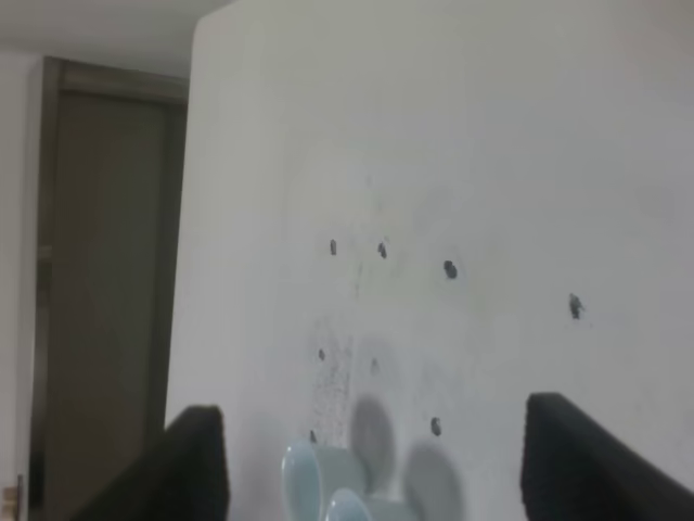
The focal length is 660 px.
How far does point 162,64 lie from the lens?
962 mm

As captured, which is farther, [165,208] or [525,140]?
[165,208]

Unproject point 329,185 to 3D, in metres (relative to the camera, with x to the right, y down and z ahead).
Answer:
(-0.014, -0.054, 0.463)

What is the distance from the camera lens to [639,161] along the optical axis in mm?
247

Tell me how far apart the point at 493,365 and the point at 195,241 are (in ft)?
1.662

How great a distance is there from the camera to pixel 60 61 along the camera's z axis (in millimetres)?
971

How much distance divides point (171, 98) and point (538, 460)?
3.419ft

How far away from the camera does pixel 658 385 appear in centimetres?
23.9

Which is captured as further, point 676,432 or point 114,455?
point 114,455

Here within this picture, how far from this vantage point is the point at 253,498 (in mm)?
576

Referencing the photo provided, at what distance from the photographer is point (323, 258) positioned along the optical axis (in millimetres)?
470

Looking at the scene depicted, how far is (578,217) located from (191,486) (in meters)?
0.212

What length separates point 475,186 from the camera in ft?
1.073

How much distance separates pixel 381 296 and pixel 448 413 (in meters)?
0.088

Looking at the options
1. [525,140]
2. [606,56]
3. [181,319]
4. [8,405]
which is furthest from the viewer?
[8,405]

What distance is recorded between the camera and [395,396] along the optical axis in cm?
38.6

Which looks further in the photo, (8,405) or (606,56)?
(8,405)

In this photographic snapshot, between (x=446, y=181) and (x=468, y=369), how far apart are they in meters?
0.098

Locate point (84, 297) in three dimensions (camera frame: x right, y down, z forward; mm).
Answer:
(-426, 57, 1069)

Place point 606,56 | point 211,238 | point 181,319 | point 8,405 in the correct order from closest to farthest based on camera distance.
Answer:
point 606,56 → point 211,238 → point 181,319 → point 8,405

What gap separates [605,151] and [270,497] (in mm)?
402

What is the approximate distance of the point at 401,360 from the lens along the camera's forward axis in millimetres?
380

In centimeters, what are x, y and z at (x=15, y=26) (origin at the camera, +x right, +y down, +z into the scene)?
(-41.4, -29.2, 82.5)
